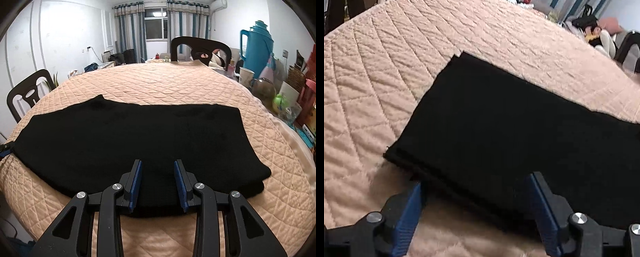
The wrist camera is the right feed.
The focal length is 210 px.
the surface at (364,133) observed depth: 12.7 cm.
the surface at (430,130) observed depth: 14.5 cm.
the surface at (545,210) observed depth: 8.5 cm.
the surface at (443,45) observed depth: 23.8 cm.
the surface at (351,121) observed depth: 12.7 cm.
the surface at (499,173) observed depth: 14.0 cm.
